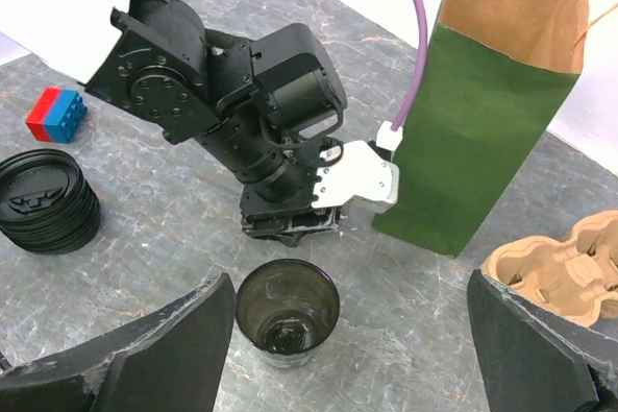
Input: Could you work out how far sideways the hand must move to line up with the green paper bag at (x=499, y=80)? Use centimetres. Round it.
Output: The lateral offset of the green paper bag at (x=499, y=80) from the gripper fingertips is 11 centimetres to the right.
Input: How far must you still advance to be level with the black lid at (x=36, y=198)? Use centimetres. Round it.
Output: Moving straight along its axis, the tool tip reaches the level of the black lid at (x=36, y=198) after 22 centimetres.
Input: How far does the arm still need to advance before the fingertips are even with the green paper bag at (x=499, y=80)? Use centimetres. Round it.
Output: Ignoring sideways offset, the green paper bag at (x=499, y=80) is ahead of the fingertips along the gripper's axis by 22 centimetres.
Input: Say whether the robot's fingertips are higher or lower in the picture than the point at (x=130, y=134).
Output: In the picture, the robot's fingertips appear lower than the point at (x=130, y=134).
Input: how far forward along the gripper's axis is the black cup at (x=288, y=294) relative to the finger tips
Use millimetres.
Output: The fingertips would draw even with the black cup at (x=288, y=294) after a forward move of 153 millimetres.
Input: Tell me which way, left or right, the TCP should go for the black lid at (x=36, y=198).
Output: For alignment with the black lid at (x=36, y=198), the direction of travel is left.
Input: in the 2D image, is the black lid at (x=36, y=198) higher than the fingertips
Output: Yes.
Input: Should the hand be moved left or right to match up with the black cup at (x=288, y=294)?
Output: To center on the black cup at (x=288, y=294), the arm must translate left.
